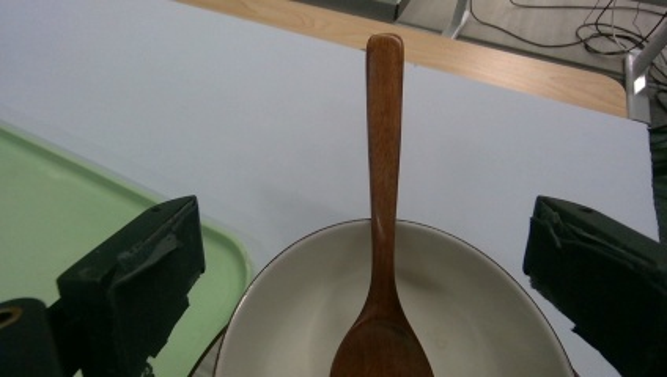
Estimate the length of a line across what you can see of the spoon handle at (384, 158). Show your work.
Physical span: about 10.9 cm
Opposite edges: (384, 35), (384, 299)
Span in pixels = 299 - 35 = 264 px
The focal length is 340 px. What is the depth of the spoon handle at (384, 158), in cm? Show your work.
Distance = focal length * physical span / span in pixels = 340 * 10.9 / 264 = 14.0 cm
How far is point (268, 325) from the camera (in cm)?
13.5
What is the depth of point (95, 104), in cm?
30.0
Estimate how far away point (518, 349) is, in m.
0.127
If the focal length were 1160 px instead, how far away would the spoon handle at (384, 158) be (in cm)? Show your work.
Distance = focal length * physical span / span in pixels = 1160 * 10.9 / 264 = 47.9 cm
